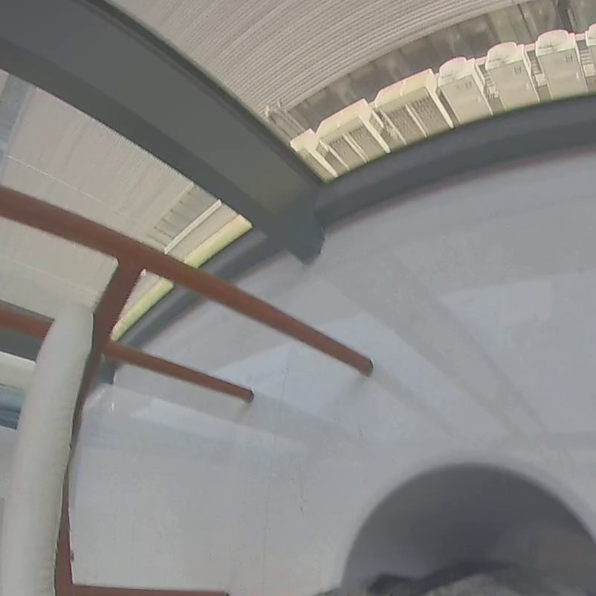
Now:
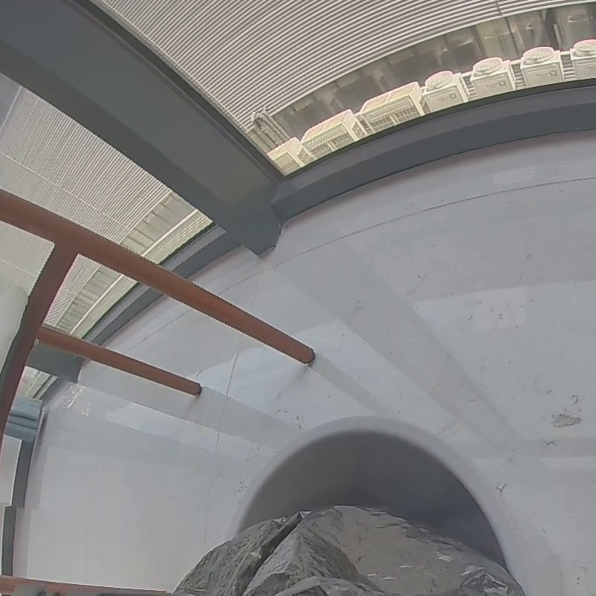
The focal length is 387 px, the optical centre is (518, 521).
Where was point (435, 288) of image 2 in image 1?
[489, 301]
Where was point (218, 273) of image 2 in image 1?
[260, 277]
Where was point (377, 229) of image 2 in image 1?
[425, 239]
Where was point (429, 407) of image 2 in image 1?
[489, 418]
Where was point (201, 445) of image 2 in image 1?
[255, 450]
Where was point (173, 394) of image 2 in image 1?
[224, 399]
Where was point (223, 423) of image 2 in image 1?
[277, 429]
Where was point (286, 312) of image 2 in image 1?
[336, 321]
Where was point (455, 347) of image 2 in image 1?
[512, 360]
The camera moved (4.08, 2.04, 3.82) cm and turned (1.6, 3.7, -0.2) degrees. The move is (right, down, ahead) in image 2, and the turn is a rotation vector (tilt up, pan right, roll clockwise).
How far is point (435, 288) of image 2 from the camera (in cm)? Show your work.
In image 1: (489, 301)
Lens distortion: too large to triangulate
Depth: about 50.0 cm
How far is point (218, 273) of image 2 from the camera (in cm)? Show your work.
In image 1: (260, 277)
Lens distortion: too large to triangulate
Depth: about 71.2 cm
